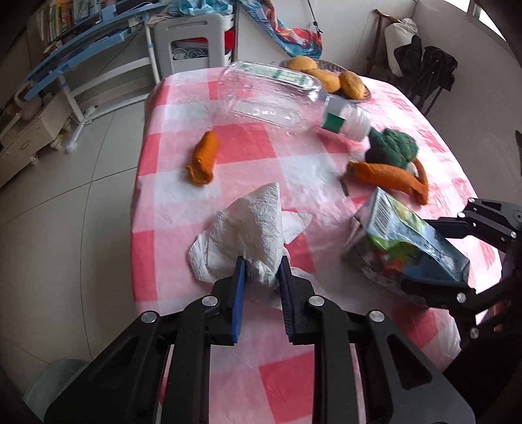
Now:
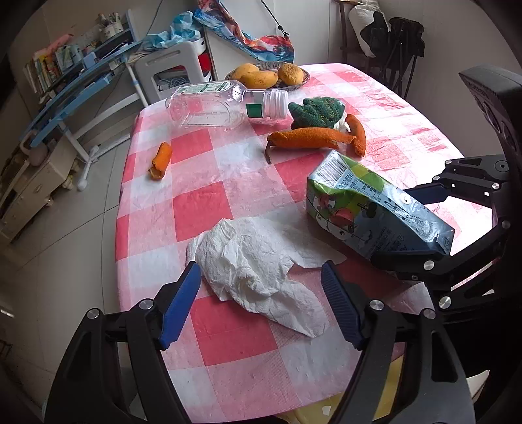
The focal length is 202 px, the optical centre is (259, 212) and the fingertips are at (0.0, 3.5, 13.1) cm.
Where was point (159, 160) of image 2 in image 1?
[206, 157]
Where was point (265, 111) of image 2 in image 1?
[345, 128]
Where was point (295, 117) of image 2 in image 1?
[373, 146]
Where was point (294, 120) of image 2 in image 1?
[372, 148]
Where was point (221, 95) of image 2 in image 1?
[299, 90]
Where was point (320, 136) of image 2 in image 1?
[403, 181]
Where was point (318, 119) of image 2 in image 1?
[398, 156]
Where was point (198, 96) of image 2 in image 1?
[269, 82]
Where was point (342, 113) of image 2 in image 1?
[415, 156]
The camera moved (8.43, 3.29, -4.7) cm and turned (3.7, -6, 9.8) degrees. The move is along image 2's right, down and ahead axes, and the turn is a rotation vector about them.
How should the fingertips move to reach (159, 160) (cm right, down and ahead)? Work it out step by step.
In image 1: (206, 157)
Lens distortion: too large to triangulate
Depth by eye ≈ 20.9 cm
Right of the camera ≈ -11.7 cm
Down from the camera ≈ -6.0 cm
Offset = (right, down, depth) - fingertips = (-11.7, -6.0, 20.9) - (0.0, 3.5, 13.1) = (-11.7, -9.5, 7.8) cm
Between the fingers? no
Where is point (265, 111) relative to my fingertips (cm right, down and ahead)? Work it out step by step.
In image 1: (345, 128)
Lens distortion: too large to triangulate
Depth by eye ≈ 22.2 cm
Right of the camera ≈ 0.7 cm
Down from the camera ≈ -12.2 cm
Offset = (right, down, depth) - fingertips = (0.7, -12.2, 22.2) - (0.0, 3.5, 13.1) = (0.7, -15.7, 9.1) cm
Between the fingers? no
